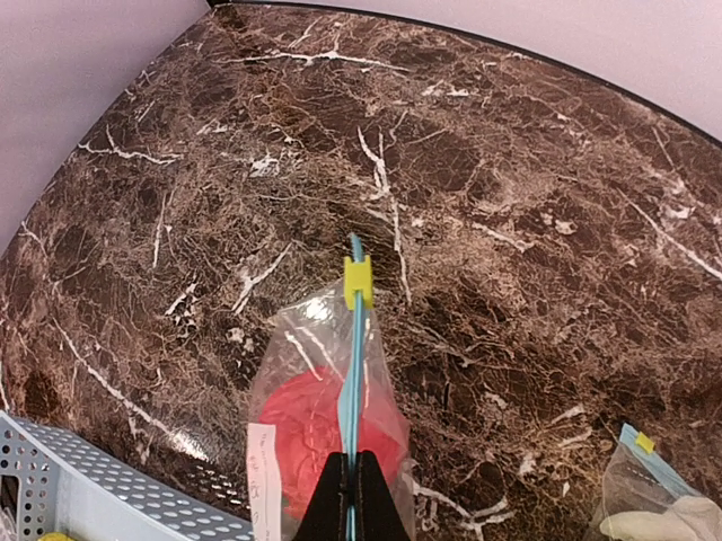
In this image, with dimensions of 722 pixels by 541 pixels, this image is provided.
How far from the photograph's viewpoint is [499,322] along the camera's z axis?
237mm

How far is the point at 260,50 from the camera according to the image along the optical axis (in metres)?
0.434

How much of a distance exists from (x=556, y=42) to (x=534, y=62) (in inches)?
1.59

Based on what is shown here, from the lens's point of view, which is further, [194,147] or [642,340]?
[194,147]

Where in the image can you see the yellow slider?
(358, 276)

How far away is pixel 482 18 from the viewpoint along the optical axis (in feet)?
1.126

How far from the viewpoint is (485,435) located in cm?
21.3

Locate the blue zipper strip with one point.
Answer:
[353, 373]

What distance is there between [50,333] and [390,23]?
53.9 centimetres

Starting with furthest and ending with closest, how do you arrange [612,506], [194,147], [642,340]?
[194,147]
[642,340]
[612,506]

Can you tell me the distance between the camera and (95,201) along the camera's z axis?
1.358 feet

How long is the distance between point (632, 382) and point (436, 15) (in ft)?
1.380

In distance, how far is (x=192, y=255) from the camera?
32.8 cm

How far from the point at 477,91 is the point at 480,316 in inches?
8.20

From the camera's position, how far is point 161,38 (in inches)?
21.78

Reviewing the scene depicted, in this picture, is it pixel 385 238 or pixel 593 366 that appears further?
pixel 385 238

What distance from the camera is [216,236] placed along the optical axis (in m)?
0.328

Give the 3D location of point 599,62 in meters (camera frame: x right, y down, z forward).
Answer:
(0.247, -0.207, 0.289)

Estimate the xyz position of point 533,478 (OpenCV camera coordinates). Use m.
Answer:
(0.111, 0.126, 0.194)
